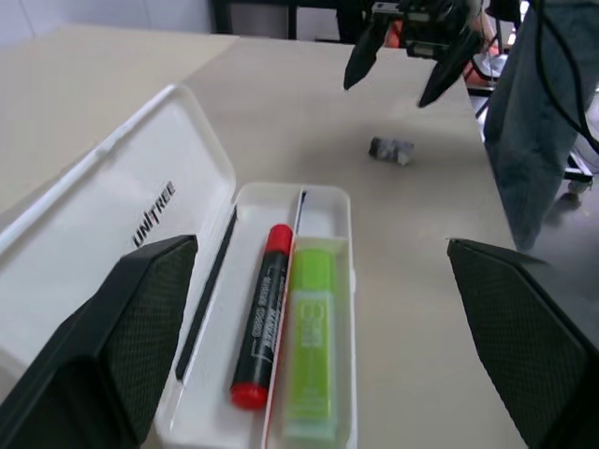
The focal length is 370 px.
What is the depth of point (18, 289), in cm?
13.4
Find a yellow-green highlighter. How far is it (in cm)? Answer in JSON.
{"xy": [311, 411], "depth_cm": 17.2}
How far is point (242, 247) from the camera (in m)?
0.264
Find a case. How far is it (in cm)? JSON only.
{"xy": [156, 182], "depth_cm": 20.9}
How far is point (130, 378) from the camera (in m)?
0.063
